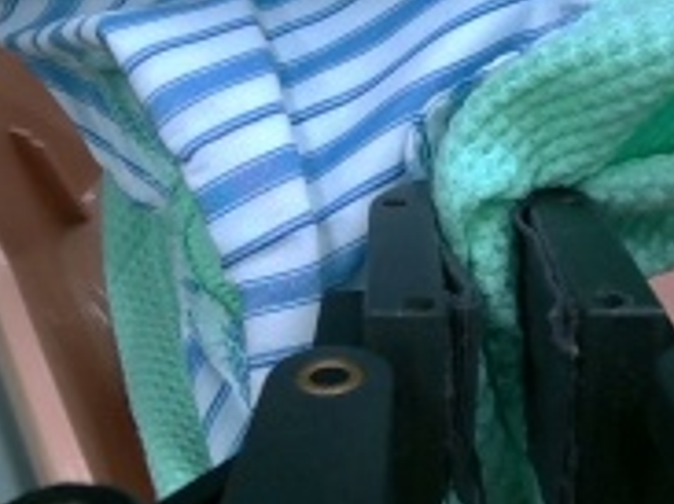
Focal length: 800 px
What's the 3D distance the point at (642, 226) to the point at (145, 57)?
[A] 10.1 centimetres [B] 6.7 centimetres
B
What's the 3D distance the point at (362, 86) to the point at (613, 53)?
[A] 3.1 centimetres [B] 1.2 centimetres [C] 1.9 centimetres [D] 5.0 centimetres
A
What's the 3D distance the point at (639, 167) to the point at (108, 391)?
[A] 25.4 centimetres [B] 15.5 centimetres
B
Tell me if the point at (661, 336) is farther away than the point at (145, 57).
[A] No [B] Yes
A
